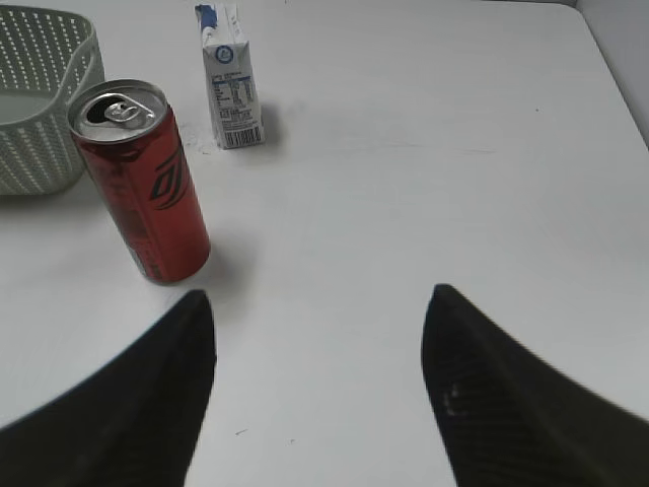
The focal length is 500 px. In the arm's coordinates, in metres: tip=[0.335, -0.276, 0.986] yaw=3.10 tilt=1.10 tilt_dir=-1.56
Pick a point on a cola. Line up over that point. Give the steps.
Cola: pixel (153, 194)
Going straight down, the gripper lands: below the image
Gap right in the image ≈ -0.106 m
Gap up in the image ≈ 0.142 m
Image right, in the arm's axes = (cos(yaw), sin(yaw)) = (cos(3.10), sin(3.10)) = (-0.999, 0.042)
Image up, in the arm's axes = (-sin(yaw), cos(yaw)) = (-0.042, -0.999)
Move = gap right × image right + gap up × image up = -0.106 × (-0.999, 0.042) + 0.142 × (-0.042, -0.999) = (0.100, -0.146) m
Target = tip + move = (0.335, -0.276) + (0.100, -0.146) = (0.435, -0.422) m
Length of the move = √(0.100² + (-0.146)²) = 0.177 m
Lined up already (within 0.02 m)? 0.177 ≥ 0.02, so no
